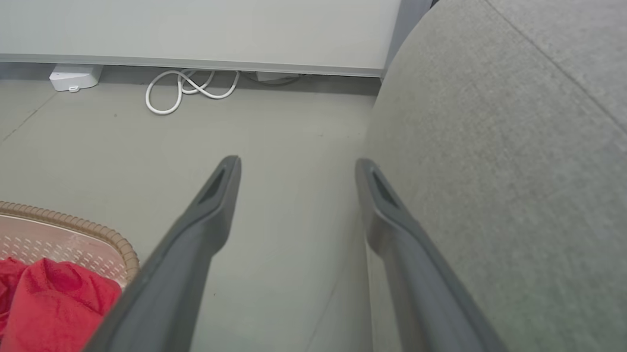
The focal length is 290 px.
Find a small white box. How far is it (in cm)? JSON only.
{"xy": [75, 76], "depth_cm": 63.8}
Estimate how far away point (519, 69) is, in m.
0.13
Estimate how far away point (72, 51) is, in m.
0.60
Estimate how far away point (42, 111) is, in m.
0.60
